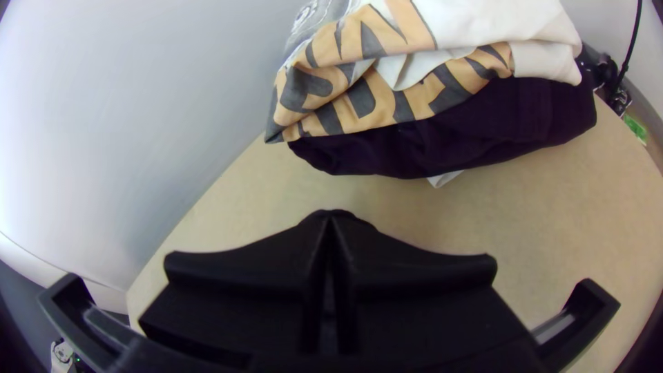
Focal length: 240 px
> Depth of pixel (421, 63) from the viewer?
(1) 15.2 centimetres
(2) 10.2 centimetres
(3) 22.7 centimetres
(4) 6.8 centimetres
(1) 15.2 centimetres
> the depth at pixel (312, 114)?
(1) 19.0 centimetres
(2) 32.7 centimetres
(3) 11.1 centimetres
(1) 19.0 centimetres
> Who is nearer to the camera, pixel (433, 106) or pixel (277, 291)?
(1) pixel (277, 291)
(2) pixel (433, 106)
(1) pixel (277, 291)
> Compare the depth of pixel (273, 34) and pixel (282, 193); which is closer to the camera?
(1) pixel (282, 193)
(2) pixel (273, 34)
(1) pixel (282, 193)
